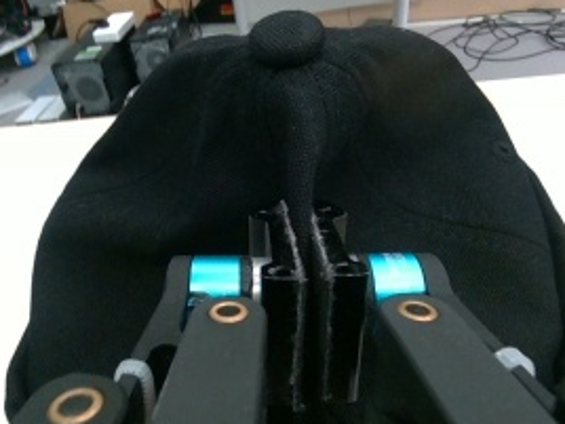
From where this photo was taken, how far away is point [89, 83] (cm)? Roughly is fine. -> The depth is 141 centimeters.
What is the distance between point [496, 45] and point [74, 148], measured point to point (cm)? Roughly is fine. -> I get 213 centimeters.
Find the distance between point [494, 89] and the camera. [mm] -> Maybe 374 millimeters.
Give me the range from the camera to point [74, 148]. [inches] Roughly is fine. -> Maybe 13 inches.
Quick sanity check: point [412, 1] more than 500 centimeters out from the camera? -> no
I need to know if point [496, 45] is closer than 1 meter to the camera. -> no
